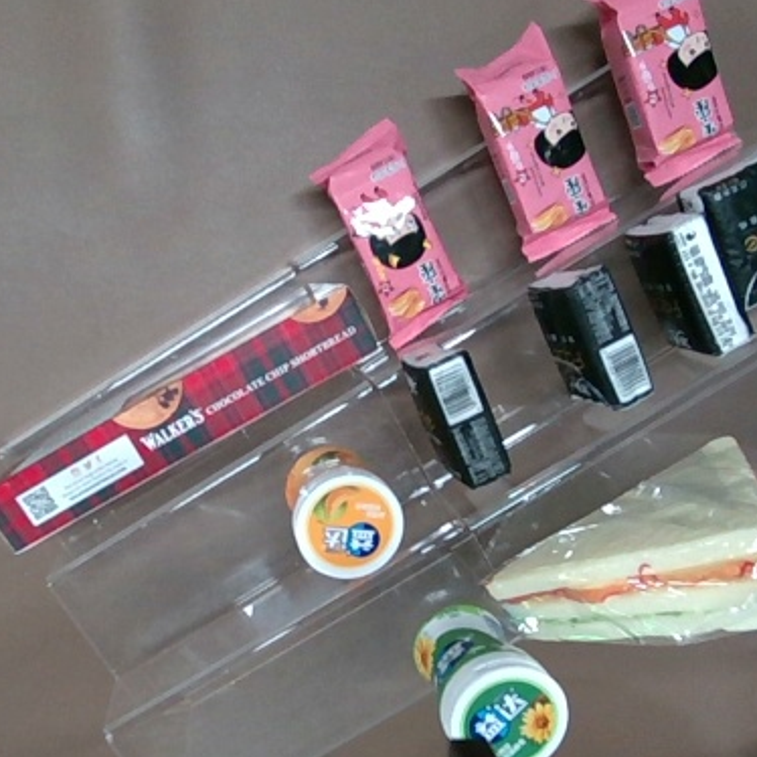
Suppose the frame gets spun around a half turn. Would the green cup seen at (505, 709) then be to the left or right of the orange cup seen at (345, 521)?
Left.
Which way in the image would the green cup seen at (505, 709) need to slide to cover the orange cup seen at (345, 521), right or left?
Left.
